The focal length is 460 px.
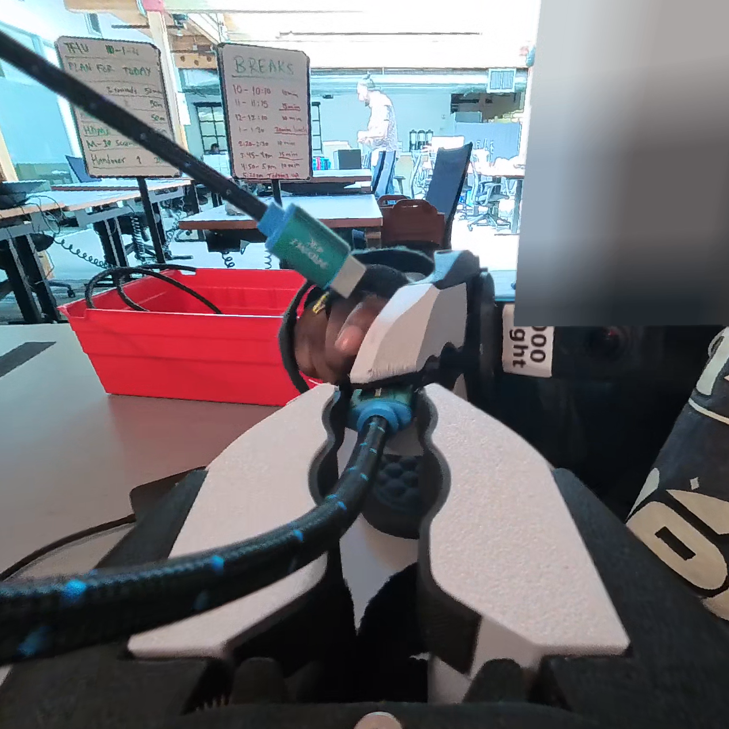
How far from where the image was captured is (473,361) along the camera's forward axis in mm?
225

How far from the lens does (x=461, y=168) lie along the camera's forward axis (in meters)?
2.212

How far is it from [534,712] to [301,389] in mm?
197

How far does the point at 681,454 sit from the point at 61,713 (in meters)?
0.295

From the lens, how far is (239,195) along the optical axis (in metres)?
0.152

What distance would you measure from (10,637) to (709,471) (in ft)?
0.939

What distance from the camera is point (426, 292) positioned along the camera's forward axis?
0.169 meters

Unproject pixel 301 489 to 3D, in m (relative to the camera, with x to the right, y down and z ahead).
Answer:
(-0.012, 0.024, 0.087)

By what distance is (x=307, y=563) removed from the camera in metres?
0.071

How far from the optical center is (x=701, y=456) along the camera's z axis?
23.7 centimetres

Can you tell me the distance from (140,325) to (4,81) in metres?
6.268

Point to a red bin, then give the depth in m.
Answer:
(189, 344), 0.478 m

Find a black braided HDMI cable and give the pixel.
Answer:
(189, 572)

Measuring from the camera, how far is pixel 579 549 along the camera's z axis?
0.235 feet

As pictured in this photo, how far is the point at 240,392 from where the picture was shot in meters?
0.500

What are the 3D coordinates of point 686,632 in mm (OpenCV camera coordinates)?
(44, 37, 58)
